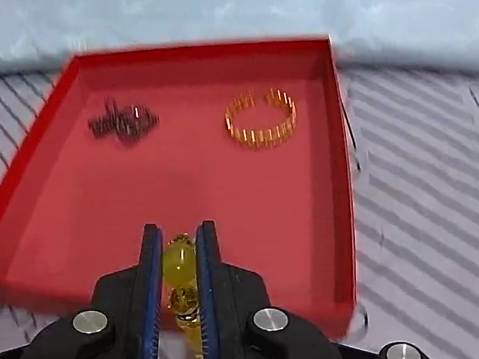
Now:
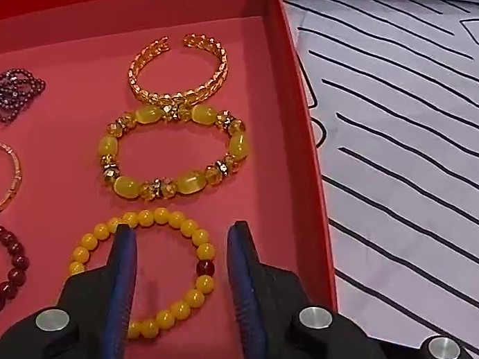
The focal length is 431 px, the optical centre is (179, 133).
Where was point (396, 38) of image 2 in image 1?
[418, 102]
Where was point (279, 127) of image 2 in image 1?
[328, 162]
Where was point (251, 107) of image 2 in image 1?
[310, 147]
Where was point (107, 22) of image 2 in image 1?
[207, 77]
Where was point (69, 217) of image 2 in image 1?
[181, 213]
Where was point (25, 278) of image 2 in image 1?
hidden
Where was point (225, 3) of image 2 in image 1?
[295, 70]
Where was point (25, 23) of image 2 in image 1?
[143, 71]
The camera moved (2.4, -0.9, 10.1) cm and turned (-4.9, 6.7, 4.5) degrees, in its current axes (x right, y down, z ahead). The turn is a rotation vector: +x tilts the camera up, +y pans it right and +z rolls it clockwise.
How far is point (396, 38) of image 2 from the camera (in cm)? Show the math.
Match in image 1: (418, 102)
Lens distortion: too large to triangulate
Depth ~ 24.2 cm
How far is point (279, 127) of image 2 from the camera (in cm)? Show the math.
Match in image 1: (328, 162)
Lens distortion: too large to triangulate
Depth ~ 21.5 cm
